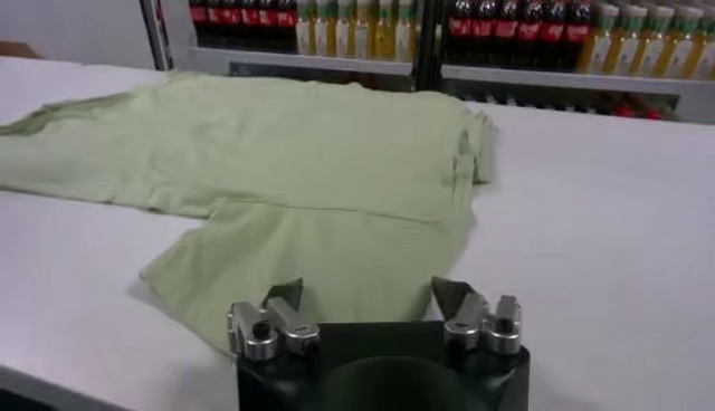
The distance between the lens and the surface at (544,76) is 118 centimetres.
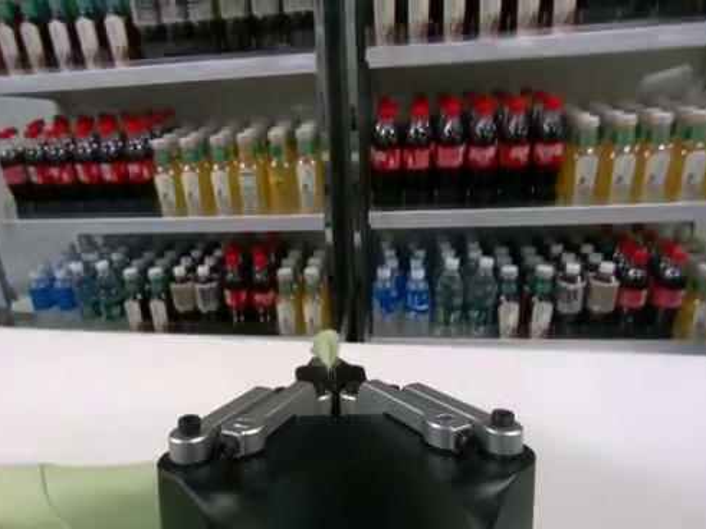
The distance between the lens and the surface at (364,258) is 110 centimetres.
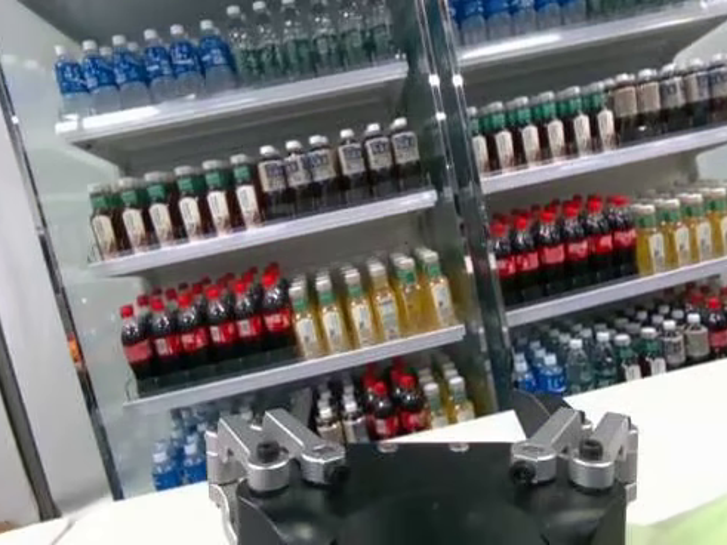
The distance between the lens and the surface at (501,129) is 127 centimetres.
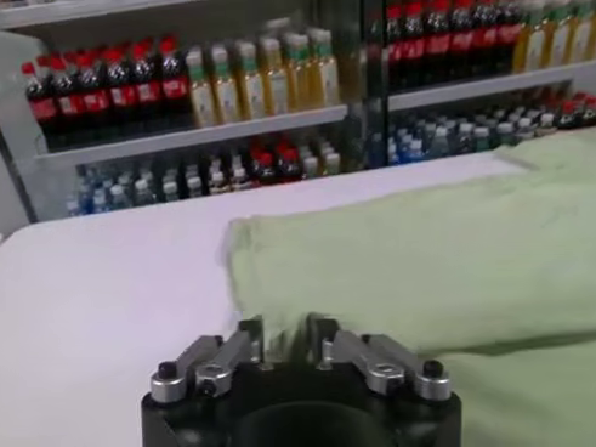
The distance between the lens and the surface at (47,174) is 109 centimetres.
